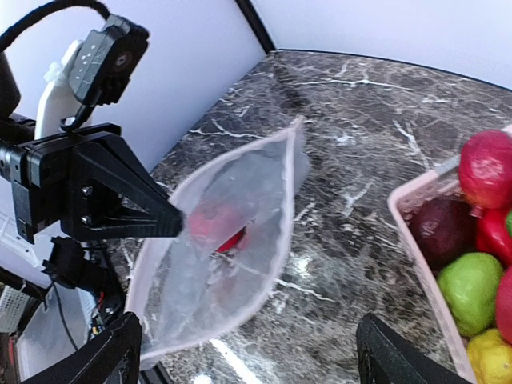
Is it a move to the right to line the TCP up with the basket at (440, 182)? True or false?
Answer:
true
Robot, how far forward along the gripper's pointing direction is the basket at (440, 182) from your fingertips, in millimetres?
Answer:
approximately 159 millimetres
